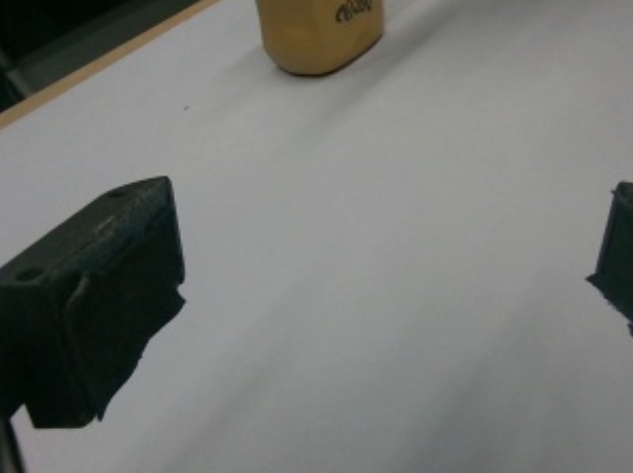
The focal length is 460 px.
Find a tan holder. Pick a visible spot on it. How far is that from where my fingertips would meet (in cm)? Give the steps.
Where the fingertips would meet: at (398, 244), depth ≈ 11.2 cm
Tan holder: at (321, 9), depth ≈ 26.6 cm
Forward = object depth − fingertip depth = 26.6 − 11.2 = 15.4 cm
Right of the fingertips ≈ -3.0 cm
Down from the fingertips ≈ -12.8 cm
Distance = √(forward² + right² + down²) = √(15.4² + (-3.0)² + (-12.8)²) = 20.2 cm
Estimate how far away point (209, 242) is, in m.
0.210
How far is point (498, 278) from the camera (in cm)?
16.2
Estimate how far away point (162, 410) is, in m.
0.155
